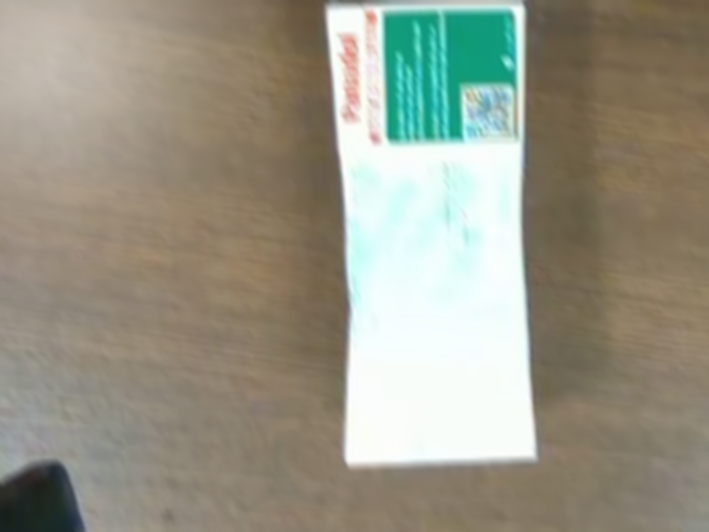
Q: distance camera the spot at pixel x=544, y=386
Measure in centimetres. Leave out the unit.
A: 25.8
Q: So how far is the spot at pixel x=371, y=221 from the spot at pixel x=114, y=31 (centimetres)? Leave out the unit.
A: 9.6
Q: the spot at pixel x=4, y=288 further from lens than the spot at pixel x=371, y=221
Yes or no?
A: yes
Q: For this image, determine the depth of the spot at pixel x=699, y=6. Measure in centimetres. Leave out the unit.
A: 23.6
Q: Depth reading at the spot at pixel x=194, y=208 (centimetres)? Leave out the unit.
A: 26.2
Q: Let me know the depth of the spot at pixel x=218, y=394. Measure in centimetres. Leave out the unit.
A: 27.0
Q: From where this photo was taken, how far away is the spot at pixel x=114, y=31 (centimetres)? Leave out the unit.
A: 25.8
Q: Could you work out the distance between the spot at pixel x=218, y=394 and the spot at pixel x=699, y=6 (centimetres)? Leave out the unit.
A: 18.0
